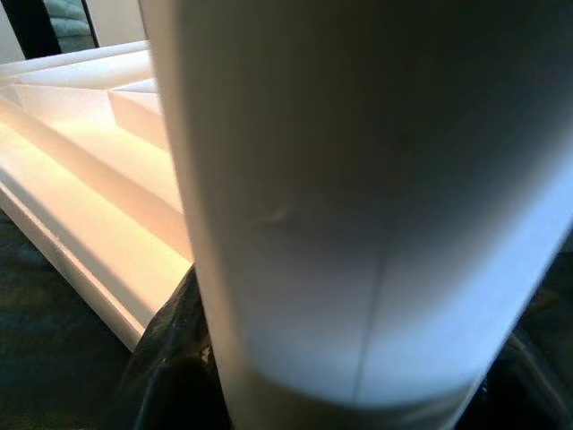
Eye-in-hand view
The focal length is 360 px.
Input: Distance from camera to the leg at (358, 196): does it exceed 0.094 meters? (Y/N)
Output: N
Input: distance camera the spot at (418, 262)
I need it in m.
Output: 0.051
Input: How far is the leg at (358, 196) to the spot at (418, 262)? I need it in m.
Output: 0.014
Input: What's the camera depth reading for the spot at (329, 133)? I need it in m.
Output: 0.045
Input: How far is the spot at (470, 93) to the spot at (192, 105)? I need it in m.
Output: 0.037
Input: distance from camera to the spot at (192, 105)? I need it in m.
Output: 0.052
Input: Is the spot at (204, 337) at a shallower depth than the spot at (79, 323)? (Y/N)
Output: Y
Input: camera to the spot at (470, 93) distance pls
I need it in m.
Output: 0.042
